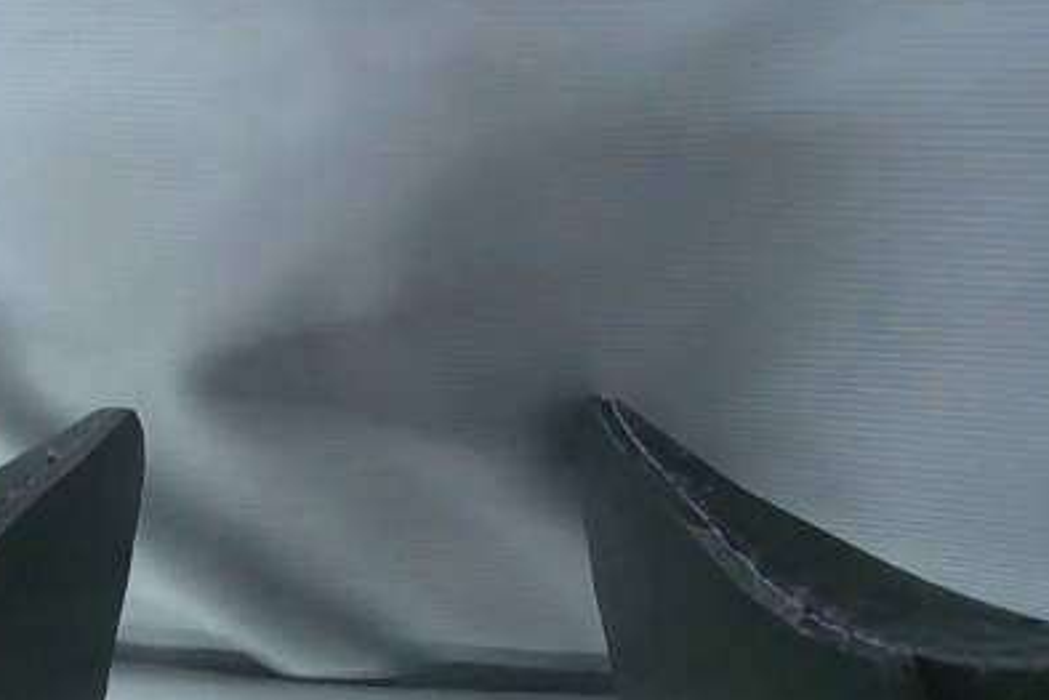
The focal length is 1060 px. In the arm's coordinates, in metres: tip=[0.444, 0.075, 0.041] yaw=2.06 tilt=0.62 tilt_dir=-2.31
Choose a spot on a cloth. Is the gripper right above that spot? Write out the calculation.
Cloth: at (326, 57)
Spot straight below the gripper: (381, 392)
Gap right in the picture ~ -0.007 m
Gap up in the picture ~ 0.051 m
Picture right, in the arm's axes = (cos(yaw), sin(yaw)) = (cos(2.06), sin(2.06)) = (-0.470, 0.883)
Picture up, in the arm's axes = (-sin(yaw), cos(yaw)) = (-0.883, -0.470)
Move = gap right * picture right + gap up * picture up = -0.007 * (-0.470, 0.883) + 0.051 * (-0.883, -0.470) = (-0.042, -0.030) m
New position = tip + move = (0.444, 0.075) + (-0.042, -0.030) = (0.402, 0.045) m
Distance to move = sqrt((-0.042)**2 + (-0.030)**2) = 0.052 m
Lined up (within 0.02 m)? 0.052 >= 0.02, so no
